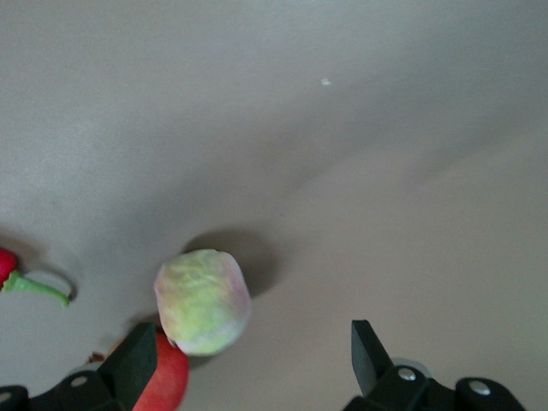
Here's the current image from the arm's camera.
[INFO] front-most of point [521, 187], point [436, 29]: Point [436, 29].
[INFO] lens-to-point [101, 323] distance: 29.7 centimetres.
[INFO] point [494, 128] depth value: 25.4 centimetres.
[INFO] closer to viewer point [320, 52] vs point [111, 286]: Point [320, 52].
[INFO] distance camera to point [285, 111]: 23.9 centimetres.
